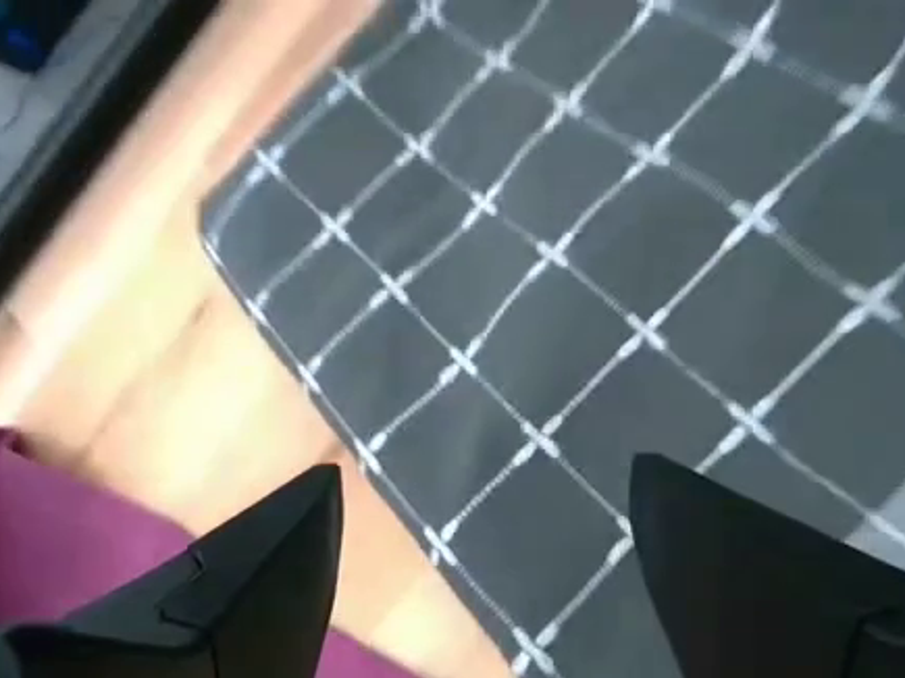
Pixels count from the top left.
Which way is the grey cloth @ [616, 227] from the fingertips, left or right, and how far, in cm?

right 4 centimetres

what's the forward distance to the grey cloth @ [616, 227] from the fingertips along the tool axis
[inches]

approx. 3 inches

